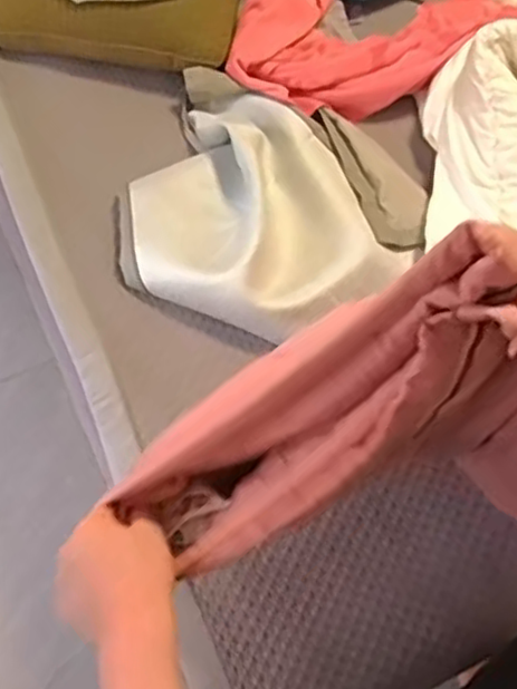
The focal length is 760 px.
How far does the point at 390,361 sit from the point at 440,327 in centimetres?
3.9

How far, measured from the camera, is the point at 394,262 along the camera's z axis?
107.6cm

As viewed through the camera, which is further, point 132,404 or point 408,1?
point 408,1

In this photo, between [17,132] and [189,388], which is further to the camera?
[17,132]

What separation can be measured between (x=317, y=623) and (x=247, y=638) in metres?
0.084

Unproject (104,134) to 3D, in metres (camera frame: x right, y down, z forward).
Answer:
(-0.246, -0.336, 1.168)

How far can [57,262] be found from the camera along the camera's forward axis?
1.056 meters

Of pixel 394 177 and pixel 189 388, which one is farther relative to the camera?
pixel 394 177

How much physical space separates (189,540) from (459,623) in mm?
456

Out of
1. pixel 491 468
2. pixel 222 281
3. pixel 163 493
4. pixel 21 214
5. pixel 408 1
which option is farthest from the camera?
pixel 408 1

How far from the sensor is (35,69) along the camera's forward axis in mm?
1197

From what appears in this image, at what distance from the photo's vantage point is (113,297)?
103.8 cm

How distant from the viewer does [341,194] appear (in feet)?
3.686

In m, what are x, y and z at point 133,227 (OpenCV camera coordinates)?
(-0.177, -0.165, 1.044)

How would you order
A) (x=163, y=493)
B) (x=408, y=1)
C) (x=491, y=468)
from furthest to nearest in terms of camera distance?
(x=408, y=1) > (x=491, y=468) > (x=163, y=493)

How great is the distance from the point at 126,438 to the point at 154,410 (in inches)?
2.01

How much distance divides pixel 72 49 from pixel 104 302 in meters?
0.463

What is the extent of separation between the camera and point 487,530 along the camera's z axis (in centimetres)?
94.6

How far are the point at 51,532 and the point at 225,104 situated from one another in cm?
84.7

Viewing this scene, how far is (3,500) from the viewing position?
141.7cm

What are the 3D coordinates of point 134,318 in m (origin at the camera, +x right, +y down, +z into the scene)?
(-0.172, -0.037, 1.034)

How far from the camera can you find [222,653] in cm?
87.5

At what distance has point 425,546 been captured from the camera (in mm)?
951
